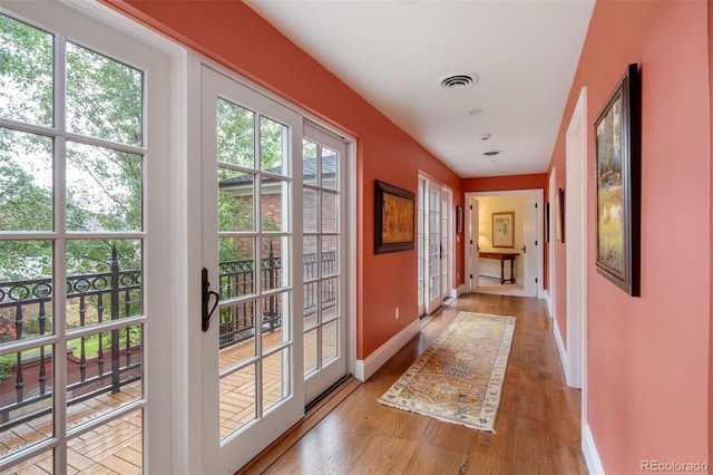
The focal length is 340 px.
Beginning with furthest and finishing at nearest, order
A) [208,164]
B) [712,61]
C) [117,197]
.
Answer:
[208,164]
[117,197]
[712,61]

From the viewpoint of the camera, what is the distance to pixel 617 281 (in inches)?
48.1

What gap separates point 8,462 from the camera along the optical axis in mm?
1033

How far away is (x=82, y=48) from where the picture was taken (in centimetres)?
120

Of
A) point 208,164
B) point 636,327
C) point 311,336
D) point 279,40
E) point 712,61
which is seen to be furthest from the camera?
point 311,336

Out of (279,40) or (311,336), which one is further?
(311,336)

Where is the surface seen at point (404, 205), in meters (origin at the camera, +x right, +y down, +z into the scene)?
(0.53, -0.34, 3.73)

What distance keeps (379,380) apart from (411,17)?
8.46 feet

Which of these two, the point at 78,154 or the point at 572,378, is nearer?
the point at 78,154

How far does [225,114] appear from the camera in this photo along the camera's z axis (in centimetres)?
170

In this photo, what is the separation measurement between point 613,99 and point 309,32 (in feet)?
5.04

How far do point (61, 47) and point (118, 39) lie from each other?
0.68 feet

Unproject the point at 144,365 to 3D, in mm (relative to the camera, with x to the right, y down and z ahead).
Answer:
(-861, 518, 1393)

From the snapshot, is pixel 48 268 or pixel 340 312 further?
pixel 340 312

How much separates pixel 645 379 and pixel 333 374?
208cm

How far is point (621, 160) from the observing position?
3.84 feet

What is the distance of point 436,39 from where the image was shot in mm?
1983

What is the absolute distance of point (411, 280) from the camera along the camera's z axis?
13.2 feet

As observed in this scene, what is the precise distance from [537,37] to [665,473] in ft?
6.75

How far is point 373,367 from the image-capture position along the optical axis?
304 centimetres

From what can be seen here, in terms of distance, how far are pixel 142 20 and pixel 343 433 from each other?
7.50ft

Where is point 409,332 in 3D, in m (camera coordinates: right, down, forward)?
(0.60, 1.08, 3.90)

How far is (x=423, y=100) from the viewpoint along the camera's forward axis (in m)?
2.91
